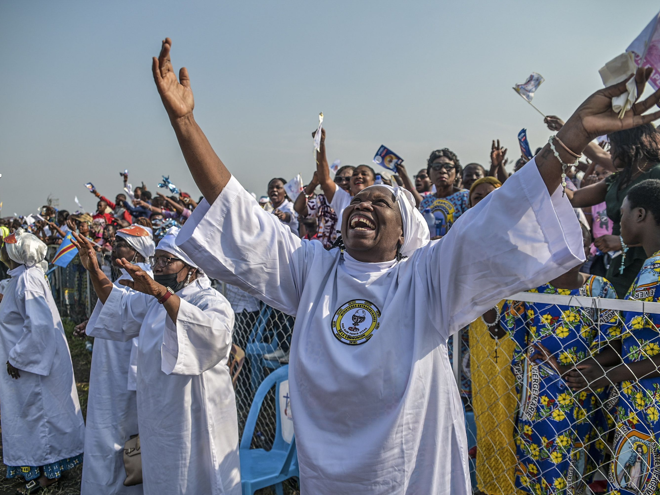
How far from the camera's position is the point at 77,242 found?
4.09 metres

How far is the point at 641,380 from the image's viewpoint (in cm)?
258

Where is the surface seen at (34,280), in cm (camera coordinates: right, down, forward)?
(-322, 35, 536)

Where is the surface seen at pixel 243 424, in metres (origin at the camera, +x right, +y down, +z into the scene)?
(-0.96, 1.95, 5.40)

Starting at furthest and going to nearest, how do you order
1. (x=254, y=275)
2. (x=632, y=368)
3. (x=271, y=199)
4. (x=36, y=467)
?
1. (x=271, y=199)
2. (x=36, y=467)
3. (x=632, y=368)
4. (x=254, y=275)

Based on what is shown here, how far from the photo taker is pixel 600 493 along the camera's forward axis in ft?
10.3

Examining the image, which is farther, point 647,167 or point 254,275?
point 647,167

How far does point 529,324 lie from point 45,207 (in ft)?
54.3

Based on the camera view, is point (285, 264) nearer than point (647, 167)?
Yes

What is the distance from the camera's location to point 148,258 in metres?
5.01

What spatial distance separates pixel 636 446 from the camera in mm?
2559

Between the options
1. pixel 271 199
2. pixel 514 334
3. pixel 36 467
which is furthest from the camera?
pixel 271 199

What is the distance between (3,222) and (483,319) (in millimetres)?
20638

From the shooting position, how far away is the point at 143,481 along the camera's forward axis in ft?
11.6

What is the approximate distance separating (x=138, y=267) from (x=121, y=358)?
2312 mm

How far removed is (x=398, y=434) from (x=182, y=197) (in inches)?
353

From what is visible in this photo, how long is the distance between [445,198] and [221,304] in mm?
2895

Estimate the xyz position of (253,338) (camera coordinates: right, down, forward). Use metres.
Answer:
(-0.88, 1.04, 5.63)

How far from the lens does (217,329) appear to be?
3207 mm

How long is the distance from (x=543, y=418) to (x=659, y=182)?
1.56 m

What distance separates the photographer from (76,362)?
28.9 ft

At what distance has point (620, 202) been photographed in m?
3.64

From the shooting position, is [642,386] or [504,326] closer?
[642,386]
